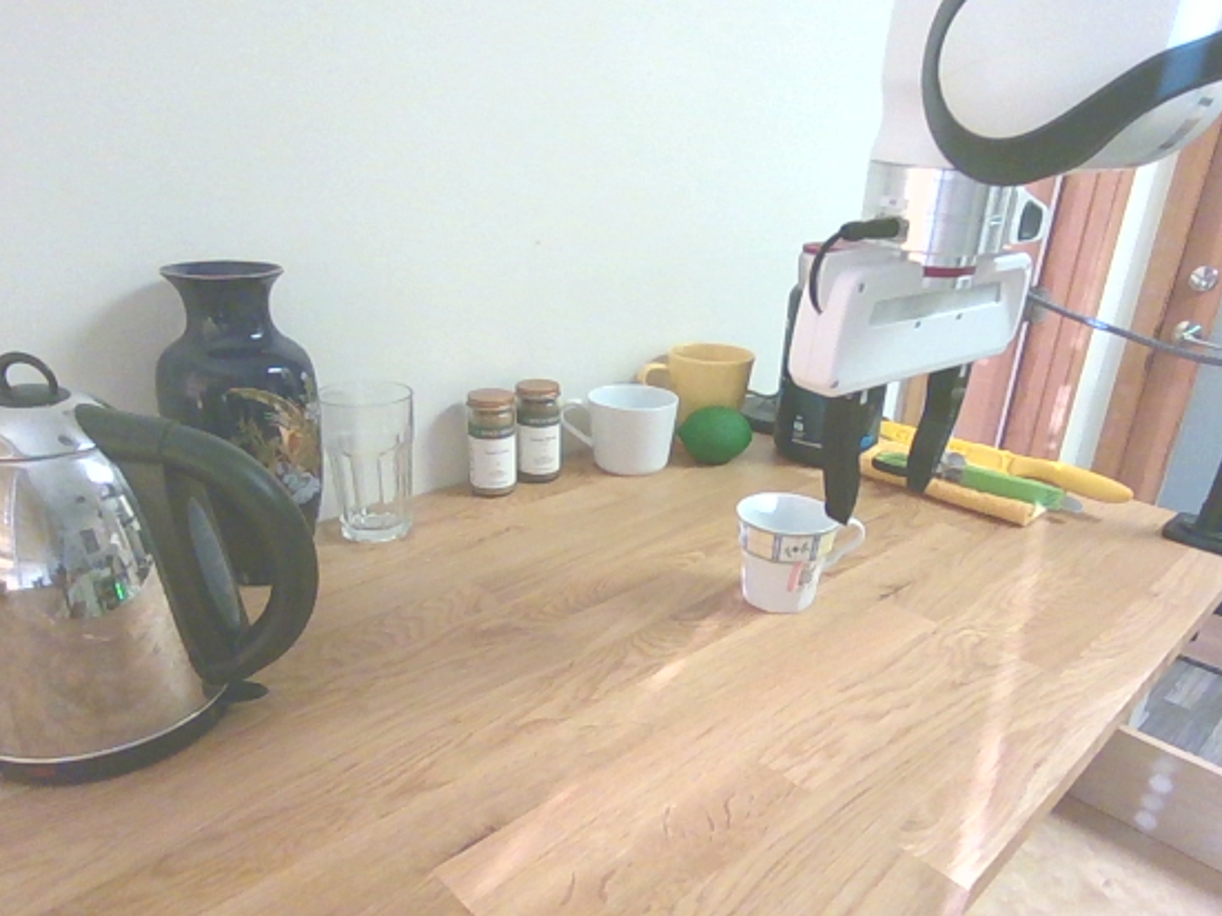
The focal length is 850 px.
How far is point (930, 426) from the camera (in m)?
0.616
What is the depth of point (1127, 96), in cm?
34.0
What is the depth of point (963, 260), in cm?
51.7
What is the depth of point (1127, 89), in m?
0.338
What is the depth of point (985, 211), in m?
0.489
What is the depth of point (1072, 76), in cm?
34.4
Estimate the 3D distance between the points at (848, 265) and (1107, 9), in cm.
17.3
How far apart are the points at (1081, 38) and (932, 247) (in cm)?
16.3
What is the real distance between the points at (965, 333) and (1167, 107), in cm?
19.3
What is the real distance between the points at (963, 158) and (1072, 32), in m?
0.065
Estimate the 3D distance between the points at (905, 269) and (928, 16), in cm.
13.0
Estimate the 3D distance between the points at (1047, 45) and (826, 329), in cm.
17.8
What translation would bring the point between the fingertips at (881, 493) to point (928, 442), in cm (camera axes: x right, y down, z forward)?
3.5, -3.7, 0.5
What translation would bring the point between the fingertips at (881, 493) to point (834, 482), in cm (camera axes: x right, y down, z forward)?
-4.2, -0.6, -3.5
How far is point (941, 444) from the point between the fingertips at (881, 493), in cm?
5.6
